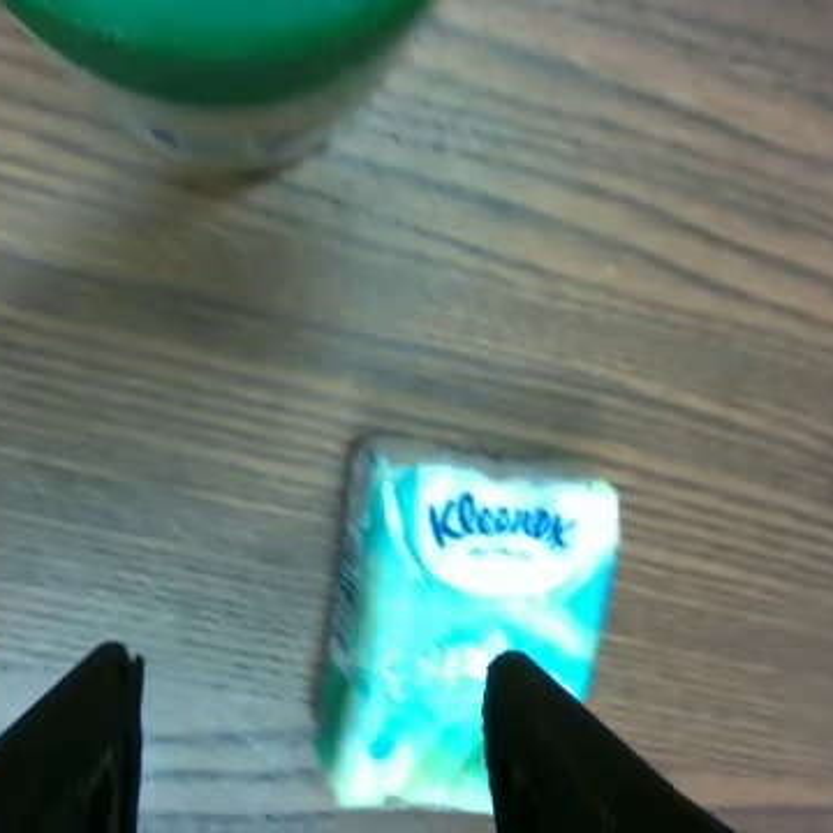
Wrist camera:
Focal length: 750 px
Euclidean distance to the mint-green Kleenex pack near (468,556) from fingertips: 0.054 meters
